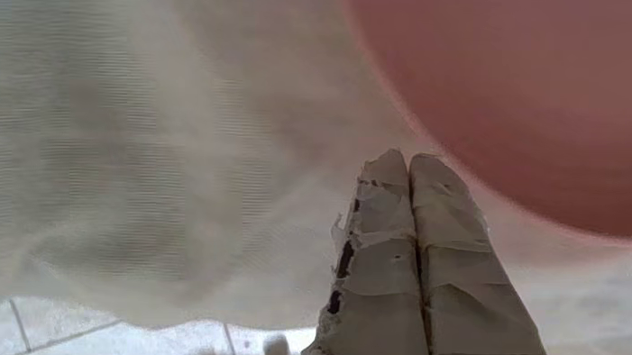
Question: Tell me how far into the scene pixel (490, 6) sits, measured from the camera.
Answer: Approximately 17.5 centimetres.

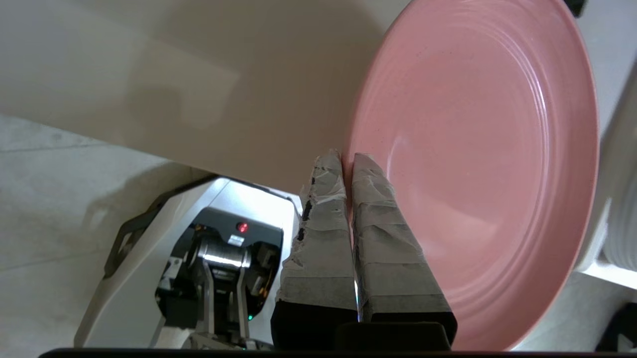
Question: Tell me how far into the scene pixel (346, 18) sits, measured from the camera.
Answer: Approximately 24.2 centimetres.

